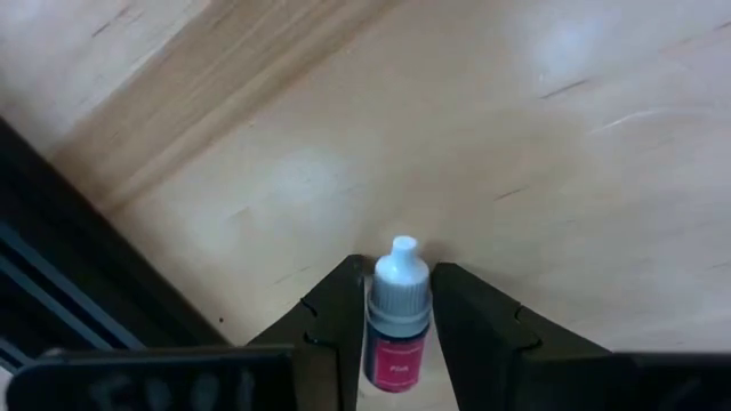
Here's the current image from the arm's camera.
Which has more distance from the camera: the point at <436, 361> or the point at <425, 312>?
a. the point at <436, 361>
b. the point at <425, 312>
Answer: a
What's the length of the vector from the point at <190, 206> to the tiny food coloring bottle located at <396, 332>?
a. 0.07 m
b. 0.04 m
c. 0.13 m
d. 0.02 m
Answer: a
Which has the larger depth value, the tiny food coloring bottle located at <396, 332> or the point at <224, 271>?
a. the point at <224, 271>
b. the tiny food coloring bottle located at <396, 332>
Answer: a
